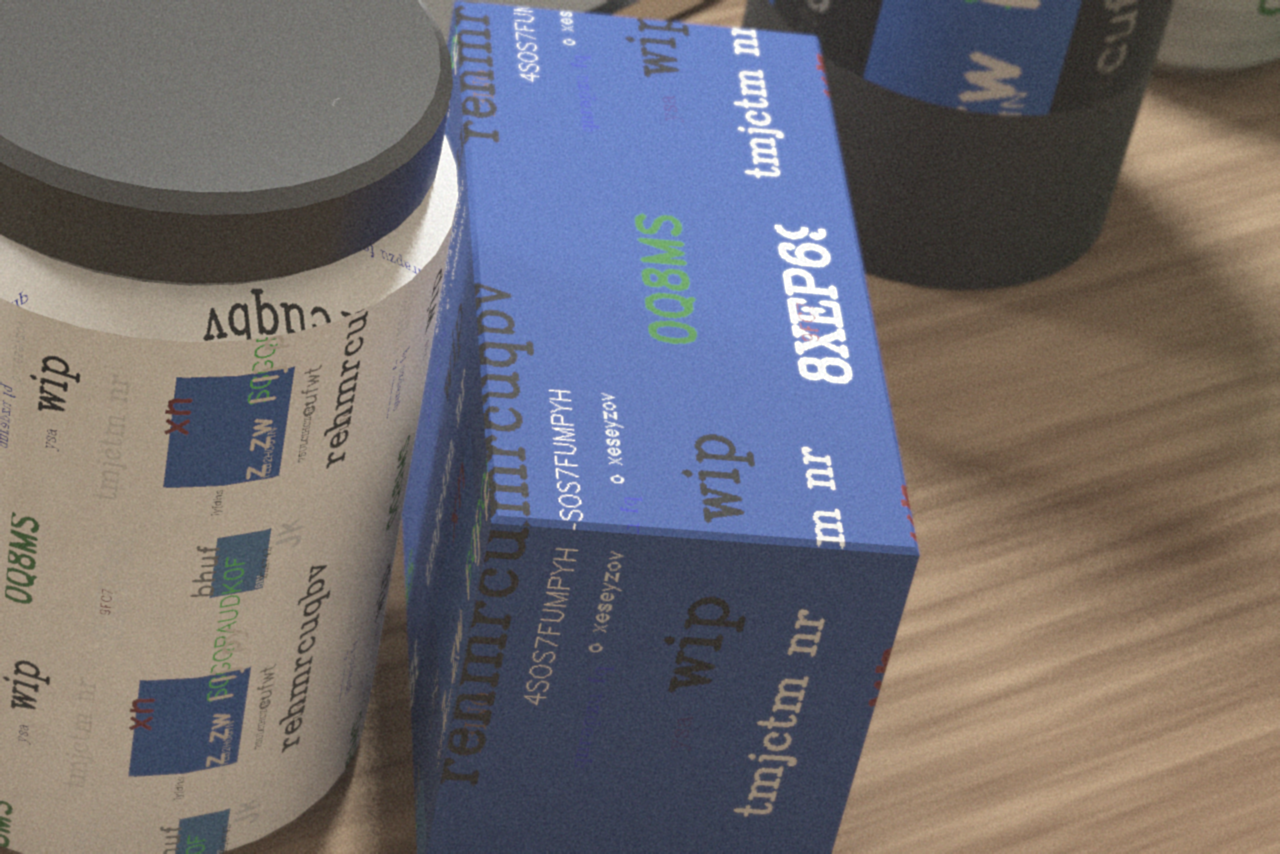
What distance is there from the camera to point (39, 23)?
0.491 m

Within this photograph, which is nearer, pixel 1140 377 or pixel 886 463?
pixel 886 463

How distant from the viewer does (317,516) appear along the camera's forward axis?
0.510 m

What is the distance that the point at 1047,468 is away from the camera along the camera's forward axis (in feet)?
2.150

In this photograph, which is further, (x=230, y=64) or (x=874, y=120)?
(x=874, y=120)

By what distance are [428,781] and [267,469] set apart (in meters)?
0.074

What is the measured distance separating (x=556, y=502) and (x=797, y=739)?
56 mm

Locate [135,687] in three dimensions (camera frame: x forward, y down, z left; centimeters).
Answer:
(51.7, 3.6, 6.9)

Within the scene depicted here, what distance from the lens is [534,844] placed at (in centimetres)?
54.9

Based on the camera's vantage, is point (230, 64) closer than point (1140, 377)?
Yes

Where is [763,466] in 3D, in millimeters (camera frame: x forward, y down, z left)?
(524, 5, -17)

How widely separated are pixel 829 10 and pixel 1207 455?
0.103 meters

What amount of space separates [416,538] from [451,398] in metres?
0.038

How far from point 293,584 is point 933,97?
19.4 cm

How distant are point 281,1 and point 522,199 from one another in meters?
0.069

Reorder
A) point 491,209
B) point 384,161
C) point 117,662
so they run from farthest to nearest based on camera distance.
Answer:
point 491,209 → point 117,662 → point 384,161

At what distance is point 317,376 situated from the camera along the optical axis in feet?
1.612

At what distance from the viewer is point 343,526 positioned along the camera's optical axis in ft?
1.695

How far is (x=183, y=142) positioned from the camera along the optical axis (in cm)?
47.7

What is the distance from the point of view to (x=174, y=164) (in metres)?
0.473

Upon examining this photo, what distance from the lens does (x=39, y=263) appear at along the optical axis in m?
0.478

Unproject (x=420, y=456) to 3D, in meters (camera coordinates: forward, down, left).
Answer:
(0.596, 0.005, 0.035)

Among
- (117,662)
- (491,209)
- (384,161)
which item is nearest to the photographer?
(384,161)
